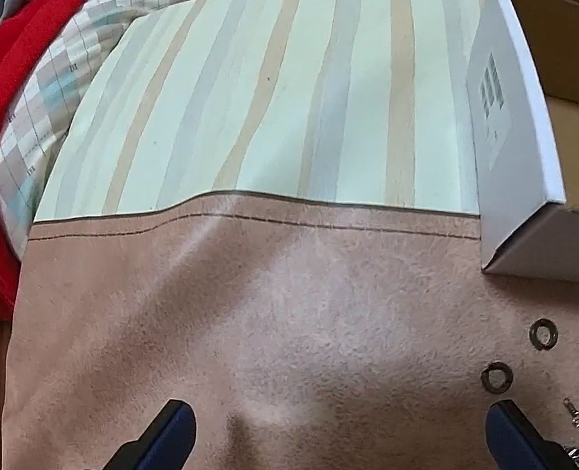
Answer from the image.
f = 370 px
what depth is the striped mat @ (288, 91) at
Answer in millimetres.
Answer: 196
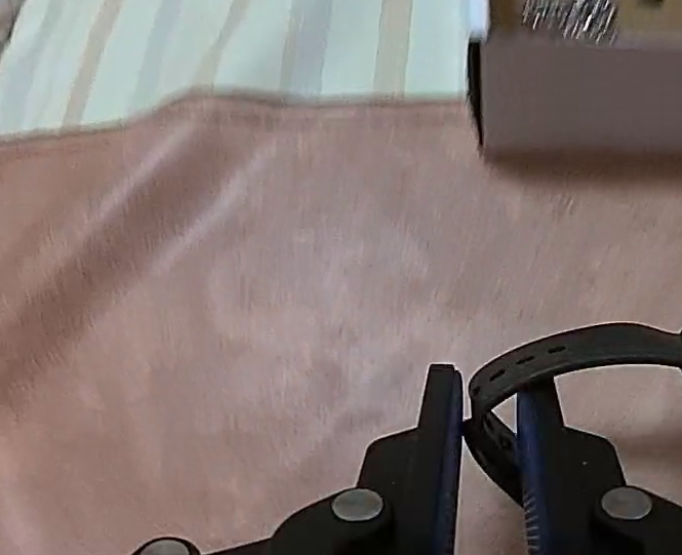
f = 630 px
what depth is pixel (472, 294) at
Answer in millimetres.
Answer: 216
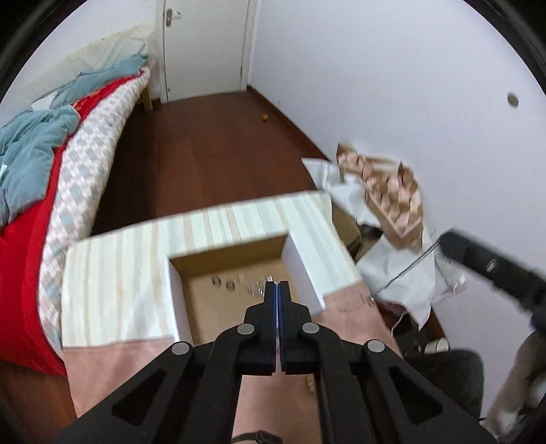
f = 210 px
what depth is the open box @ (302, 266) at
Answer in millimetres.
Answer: 279
